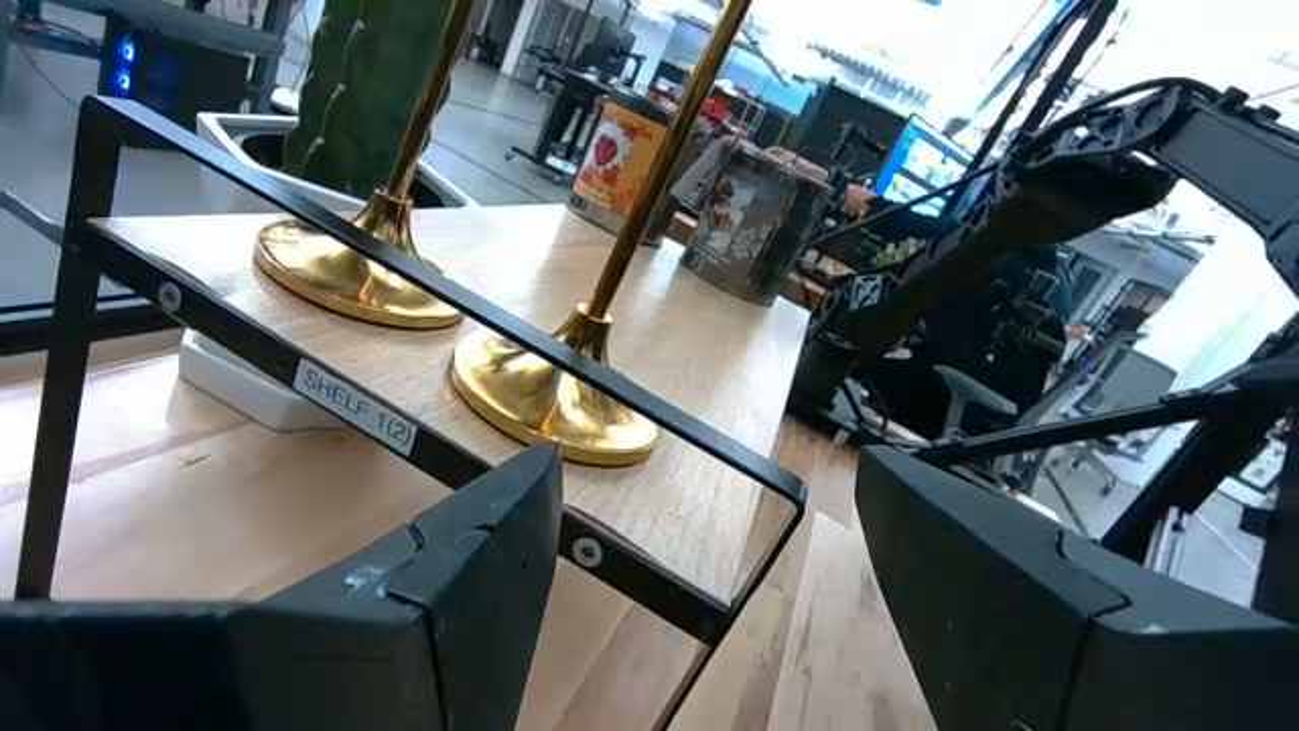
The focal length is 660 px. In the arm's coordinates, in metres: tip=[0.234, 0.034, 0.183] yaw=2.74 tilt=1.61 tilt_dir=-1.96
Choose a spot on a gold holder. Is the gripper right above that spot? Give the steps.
Gold holder: pixel (530, 399)
Spot straight below the gripper: below the image
Error right in the image ≈ -0.035 m
Error up in the image ≈ 0.073 m
Image right, in the arm's axes = (cos(yaw), sin(yaw)) = (cos(2.74), sin(2.74)) = (-0.920, 0.391)
Image up, in the arm's axes = (-sin(yaw), cos(yaw)) = (-0.391, -0.920)
Move = error right × image right + error up × image up = -0.035 × (-0.920, 0.391) + 0.073 × (-0.391, -0.920) = (0.004, -0.081) m
New position = tip + move = (0.234, 0.034) + (0.004, -0.081) = (0.238, -0.047) m
Length of the move = √(0.004² + (-0.081)²) = 0.081 m
Lined up (within 0.02 m)? 0.081 ≥ 0.02, so no
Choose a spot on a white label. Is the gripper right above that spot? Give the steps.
White label: pixel (350, 405)
Spot straight below the gripper: below the image
Error right in the image ≈ -0.075 m
Error up in the image ≈ 0.057 m
Image right, in the arm's axes = (cos(yaw), sin(yaw)) = (cos(2.74), sin(2.74)) = (-0.920, 0.391)
Image up, in the arm's axes = (-sin(yaw), cos(yaw)) = (-0.391, -0.920)
Move = error right × image right + error up × image up = -0.075 × (-0.920, 0.391) + 0.057 × (-0.391, -0.920) = (0.047, -0.082) m
New position = tip + move = (0.234, 0.034) + (0.047, -0.082) = (0.281, -0.048) m
Length of the move = √(0.047² + (-0.082)²) = 0.095 m
Lined up (within 0.02 m)? 0.095 ≥ 0.02, so no
